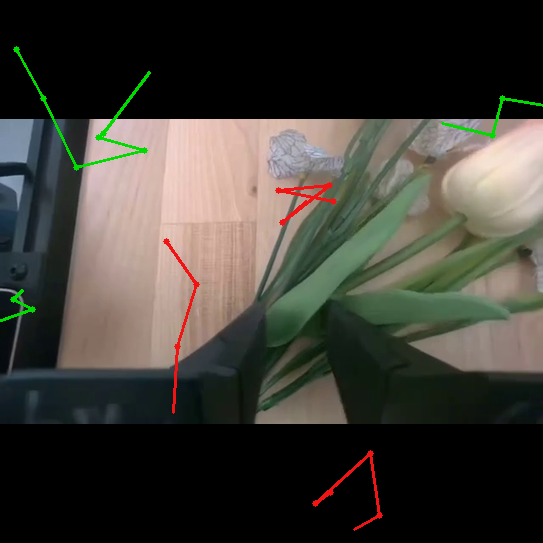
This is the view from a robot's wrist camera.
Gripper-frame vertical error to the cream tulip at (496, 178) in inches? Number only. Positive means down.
-2.1
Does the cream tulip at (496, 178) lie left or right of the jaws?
right
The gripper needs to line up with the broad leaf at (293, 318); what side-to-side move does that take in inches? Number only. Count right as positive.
-0.1
